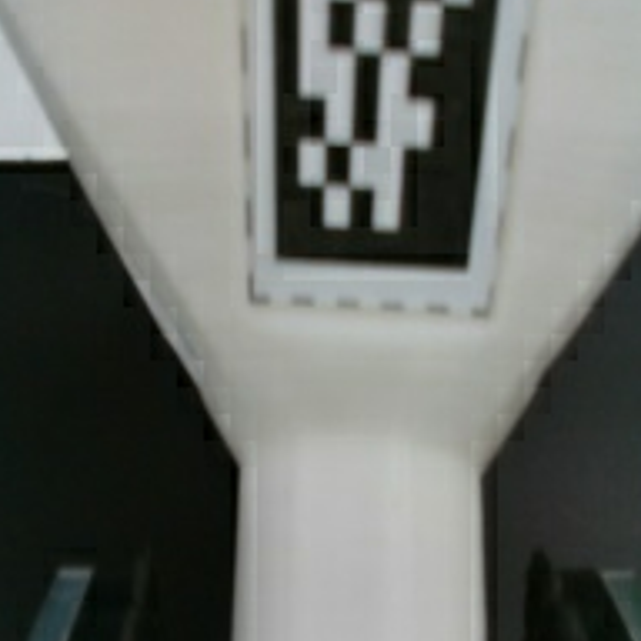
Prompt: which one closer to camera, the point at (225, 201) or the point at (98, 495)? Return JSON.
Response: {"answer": "point at (225, 201)"}

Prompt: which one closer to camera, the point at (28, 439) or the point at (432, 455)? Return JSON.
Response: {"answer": "point at (432, 455)"}

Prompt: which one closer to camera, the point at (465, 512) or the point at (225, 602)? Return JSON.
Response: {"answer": "point at (465, 512)"}

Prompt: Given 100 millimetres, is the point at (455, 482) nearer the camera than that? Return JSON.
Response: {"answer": true}

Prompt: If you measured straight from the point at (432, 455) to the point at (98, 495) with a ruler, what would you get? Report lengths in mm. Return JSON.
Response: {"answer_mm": 78}

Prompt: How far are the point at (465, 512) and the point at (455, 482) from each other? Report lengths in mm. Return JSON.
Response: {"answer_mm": 3}

